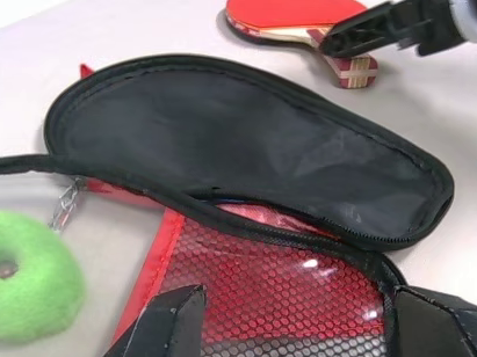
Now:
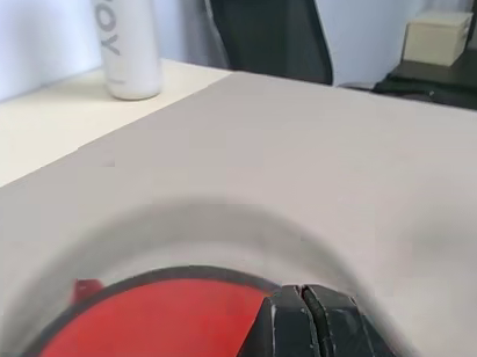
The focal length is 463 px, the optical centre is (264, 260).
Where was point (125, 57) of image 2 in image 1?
out of view
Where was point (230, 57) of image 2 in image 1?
out of view
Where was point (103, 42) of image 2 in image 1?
out of view
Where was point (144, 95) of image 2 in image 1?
out of view
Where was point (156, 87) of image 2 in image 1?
out of view
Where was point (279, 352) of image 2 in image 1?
on the gripper
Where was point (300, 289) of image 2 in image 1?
on the gripper
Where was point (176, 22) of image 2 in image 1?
out of view
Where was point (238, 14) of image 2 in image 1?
out of view
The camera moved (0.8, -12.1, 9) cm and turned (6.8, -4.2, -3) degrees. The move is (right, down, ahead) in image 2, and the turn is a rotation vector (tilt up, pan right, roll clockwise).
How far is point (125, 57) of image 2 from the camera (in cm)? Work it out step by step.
Same point in image 1: out of view, so can't triangulate
Depth by eye ~ 66.1 cm
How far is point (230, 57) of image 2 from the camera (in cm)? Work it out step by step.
Same point in image 1: out of view, so can't triangulate
Depth by eye ~ 94.3 cm
